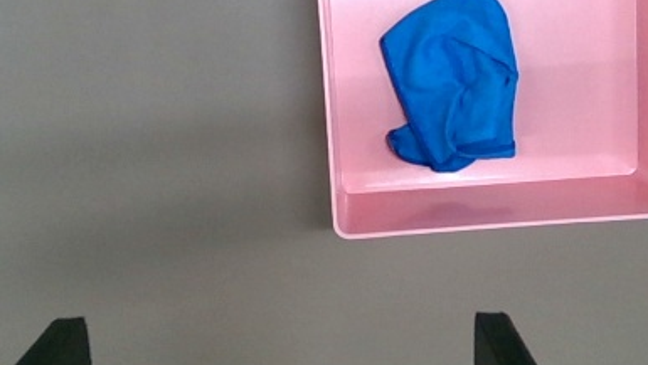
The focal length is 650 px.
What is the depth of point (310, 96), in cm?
63.9
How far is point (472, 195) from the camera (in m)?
0.629
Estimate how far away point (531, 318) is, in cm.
66.7
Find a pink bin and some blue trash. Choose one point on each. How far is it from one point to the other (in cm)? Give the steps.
Pink bin: at (505, 212), depth ≈ 59.2 cm
Blue trash: at (451, 76), depth ≈ 61.9 cm
Gap in the image plane ≈ 13.2 cm
Depth gap = 61.9 − 59.2 = 2.7 cm
Straight-line distance = √(gap in the image plane² + depth gap²) = √(13.2² + 2.7²) = 13.5 cm
